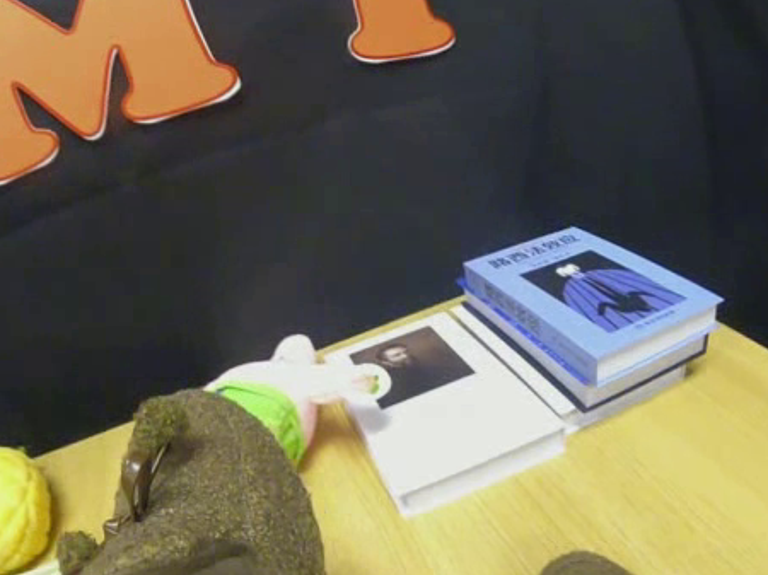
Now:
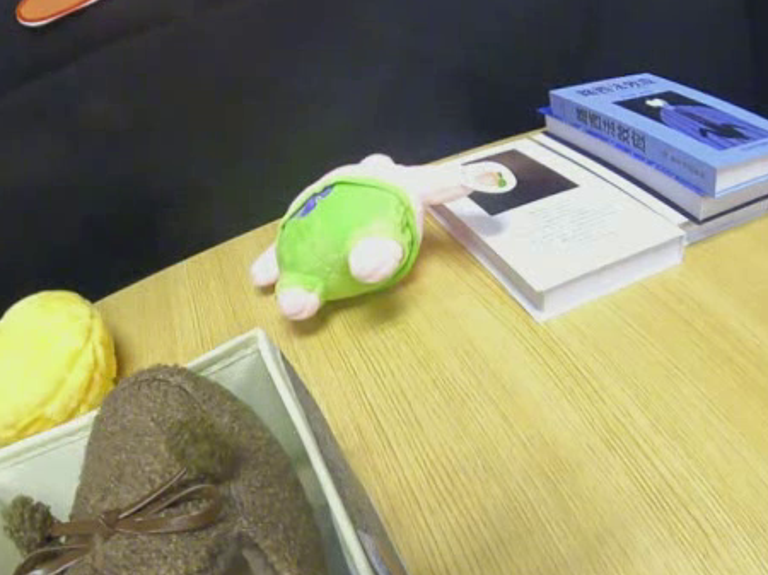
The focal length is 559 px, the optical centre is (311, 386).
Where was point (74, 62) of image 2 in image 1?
[33, 222]
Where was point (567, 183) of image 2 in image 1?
[463, 369]
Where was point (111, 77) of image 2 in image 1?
[64, 242]
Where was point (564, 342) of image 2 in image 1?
[421, 540]
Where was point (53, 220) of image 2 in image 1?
[15, 368]
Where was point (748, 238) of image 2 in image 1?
[646, 414]
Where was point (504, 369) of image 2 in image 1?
[360, 562]
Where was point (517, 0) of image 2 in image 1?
[456, 154]
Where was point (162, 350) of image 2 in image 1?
[93, 508]
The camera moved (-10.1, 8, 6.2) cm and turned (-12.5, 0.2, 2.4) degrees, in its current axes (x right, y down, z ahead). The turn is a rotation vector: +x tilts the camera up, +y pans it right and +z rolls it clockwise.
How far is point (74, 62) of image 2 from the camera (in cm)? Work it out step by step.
Same point in image 1: (33, 222)
Lens distortion: too large to triangulate
Depth ≈ 51.4 cm
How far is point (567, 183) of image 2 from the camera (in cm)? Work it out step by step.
Same point in image 1: (463, 369)
Lens distortion: too large to triangulate
Depth ≈ 48.7 cm
